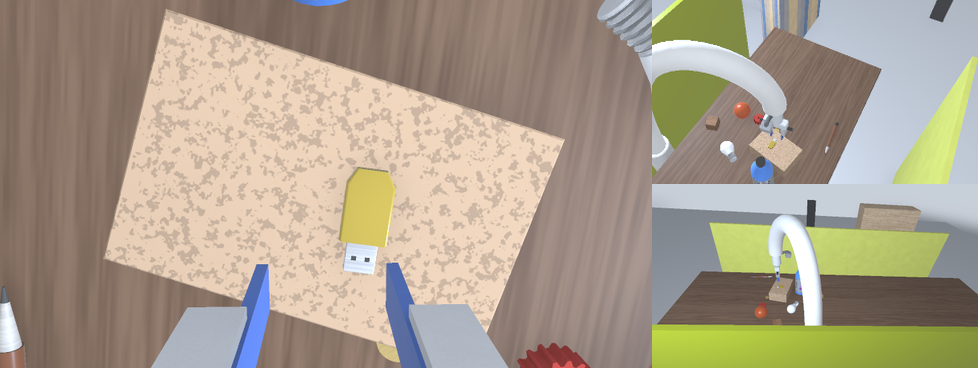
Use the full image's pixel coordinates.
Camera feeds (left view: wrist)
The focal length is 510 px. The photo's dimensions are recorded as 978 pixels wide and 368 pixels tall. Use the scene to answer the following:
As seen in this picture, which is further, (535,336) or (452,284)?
(535,336)

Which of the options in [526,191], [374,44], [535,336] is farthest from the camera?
[535,336]

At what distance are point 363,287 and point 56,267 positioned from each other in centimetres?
16.5

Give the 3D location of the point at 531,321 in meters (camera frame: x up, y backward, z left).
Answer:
(-0.072, -0.265, -0.107)

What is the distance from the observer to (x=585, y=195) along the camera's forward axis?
9.98 inches

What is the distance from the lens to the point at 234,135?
0.646ft

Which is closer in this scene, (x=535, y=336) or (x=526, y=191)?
(x=526, y=191)

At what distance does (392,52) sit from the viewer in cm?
24.4

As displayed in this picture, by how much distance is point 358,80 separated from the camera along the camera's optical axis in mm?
193

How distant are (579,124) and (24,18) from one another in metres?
0.271

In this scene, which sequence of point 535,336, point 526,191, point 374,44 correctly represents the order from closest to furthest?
point 526,191, point 374,44, point 535,336

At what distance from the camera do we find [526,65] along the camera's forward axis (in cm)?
24.3

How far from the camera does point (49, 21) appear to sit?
244 mm

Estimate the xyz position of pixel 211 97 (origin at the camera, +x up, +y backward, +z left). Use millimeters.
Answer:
(33, -195, 44)

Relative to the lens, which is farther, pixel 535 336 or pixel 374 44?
pixel 535 336

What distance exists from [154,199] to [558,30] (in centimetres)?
19.8

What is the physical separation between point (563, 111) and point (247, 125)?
6.08 inches

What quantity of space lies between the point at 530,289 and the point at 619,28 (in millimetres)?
131

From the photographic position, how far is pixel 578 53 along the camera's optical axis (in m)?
0.242

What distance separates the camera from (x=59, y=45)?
0.246 metres

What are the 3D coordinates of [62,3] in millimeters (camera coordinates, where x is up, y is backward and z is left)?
(86, -243, 125)

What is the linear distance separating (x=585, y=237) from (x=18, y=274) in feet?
0.959

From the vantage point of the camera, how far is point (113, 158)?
255 millimetres
